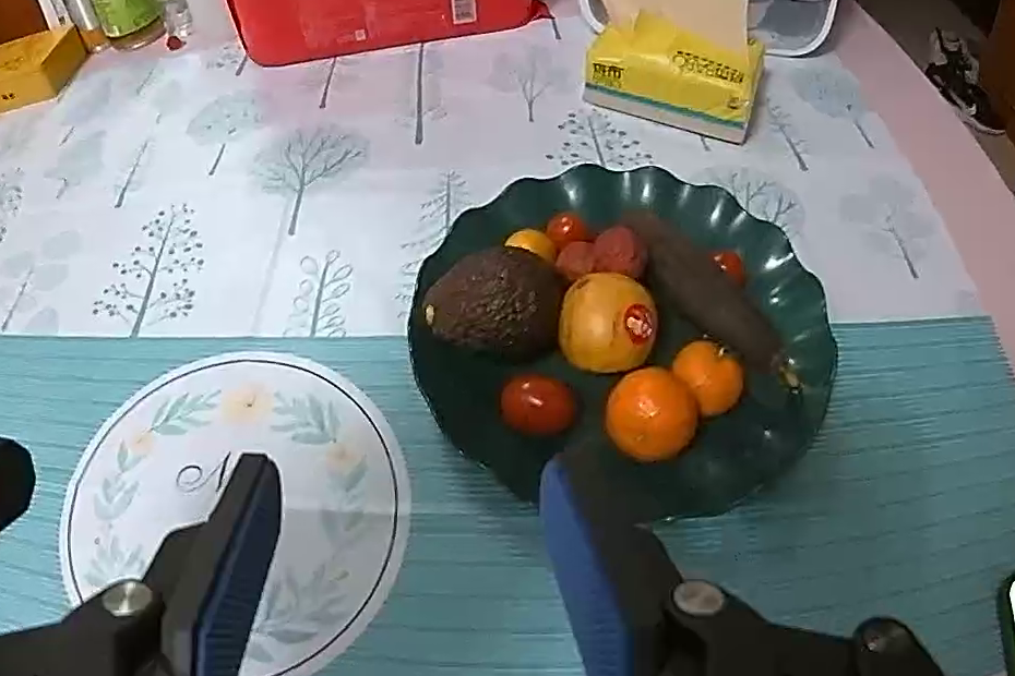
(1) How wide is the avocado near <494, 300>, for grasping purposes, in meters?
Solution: Approx. 0.067 meters
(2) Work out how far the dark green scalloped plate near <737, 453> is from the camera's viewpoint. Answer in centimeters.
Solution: Approx. 29.3 centimeters
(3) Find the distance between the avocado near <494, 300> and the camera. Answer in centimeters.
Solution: Approx. 32.6 centimeters
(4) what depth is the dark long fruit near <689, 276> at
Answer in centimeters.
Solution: Approx. 32.4 centimeters
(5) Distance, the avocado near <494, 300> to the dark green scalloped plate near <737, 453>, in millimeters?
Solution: Approx. 144 millimeters
